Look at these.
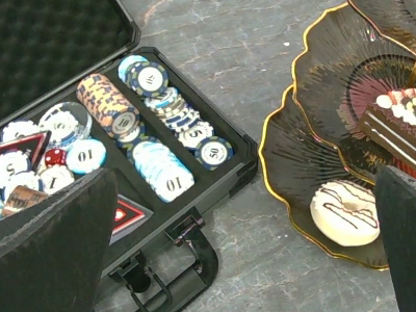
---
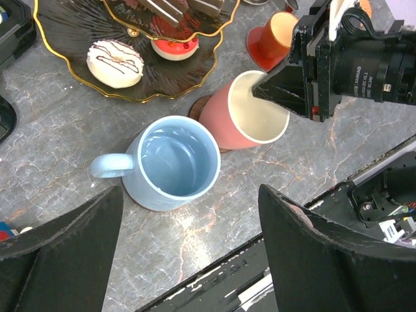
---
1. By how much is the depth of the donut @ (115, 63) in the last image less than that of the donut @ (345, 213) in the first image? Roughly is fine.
3 inches
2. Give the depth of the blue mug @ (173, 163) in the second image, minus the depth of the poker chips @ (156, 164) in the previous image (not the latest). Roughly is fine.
-3 inches
